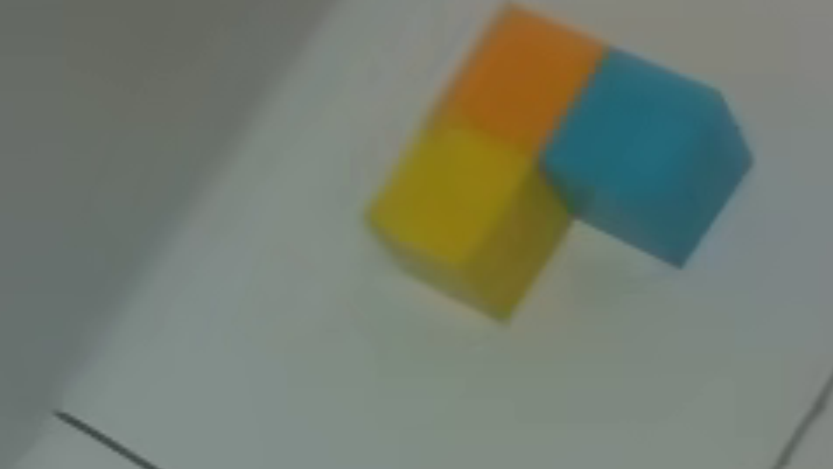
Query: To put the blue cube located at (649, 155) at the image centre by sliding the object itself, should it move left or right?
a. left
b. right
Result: a
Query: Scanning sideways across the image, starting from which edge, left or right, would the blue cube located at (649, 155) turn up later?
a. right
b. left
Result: b
